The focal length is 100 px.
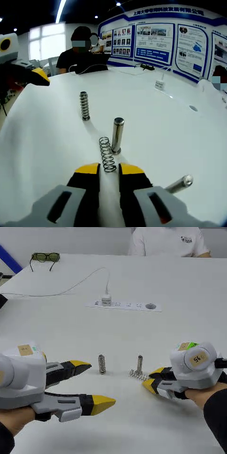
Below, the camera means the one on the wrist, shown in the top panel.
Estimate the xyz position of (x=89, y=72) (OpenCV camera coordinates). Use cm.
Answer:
(-15.1, -26.6, 58.8)

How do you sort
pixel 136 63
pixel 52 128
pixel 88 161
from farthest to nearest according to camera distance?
pixel 136 63 → pixel 52 128 → pixel 88 161

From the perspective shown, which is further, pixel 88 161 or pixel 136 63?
pixel 136 63

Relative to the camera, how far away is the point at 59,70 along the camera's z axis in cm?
85.4

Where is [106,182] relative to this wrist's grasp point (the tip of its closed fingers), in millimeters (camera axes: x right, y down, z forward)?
(-6, 16, -24)

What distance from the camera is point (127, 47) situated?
8.341 feet

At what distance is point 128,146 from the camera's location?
0.484 ft

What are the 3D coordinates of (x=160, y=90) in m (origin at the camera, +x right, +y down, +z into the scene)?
(0.194, -0.097, 0.372)

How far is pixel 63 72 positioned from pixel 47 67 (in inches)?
41.50

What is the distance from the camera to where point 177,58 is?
1.508 metres

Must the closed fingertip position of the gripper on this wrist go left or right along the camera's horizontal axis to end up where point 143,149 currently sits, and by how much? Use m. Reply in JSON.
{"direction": "right", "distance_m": 0.048}

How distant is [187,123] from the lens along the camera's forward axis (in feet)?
0.671

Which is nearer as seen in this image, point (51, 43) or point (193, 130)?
point (193, 130)

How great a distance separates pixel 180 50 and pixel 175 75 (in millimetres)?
567

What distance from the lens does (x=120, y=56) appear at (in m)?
2.979

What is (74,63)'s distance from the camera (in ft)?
2.775

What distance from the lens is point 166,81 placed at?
550 millimetres

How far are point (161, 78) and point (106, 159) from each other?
658mm

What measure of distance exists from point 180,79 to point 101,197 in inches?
88.56

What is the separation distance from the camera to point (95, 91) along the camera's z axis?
1.054 ft

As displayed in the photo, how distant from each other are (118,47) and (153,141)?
3566 millimetres

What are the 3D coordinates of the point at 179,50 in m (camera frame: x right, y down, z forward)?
(1.331, -1.274, 1.368)

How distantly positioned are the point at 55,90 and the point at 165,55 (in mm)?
2274

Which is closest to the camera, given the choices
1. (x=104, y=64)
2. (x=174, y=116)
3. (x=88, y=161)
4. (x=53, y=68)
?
(x=88, y=161)

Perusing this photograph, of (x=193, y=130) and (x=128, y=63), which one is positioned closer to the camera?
(x=193, y=130)

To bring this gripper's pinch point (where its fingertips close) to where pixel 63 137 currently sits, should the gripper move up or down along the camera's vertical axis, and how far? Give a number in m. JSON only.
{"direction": "up", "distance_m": 0.026}

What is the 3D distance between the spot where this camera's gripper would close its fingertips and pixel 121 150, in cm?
2.4
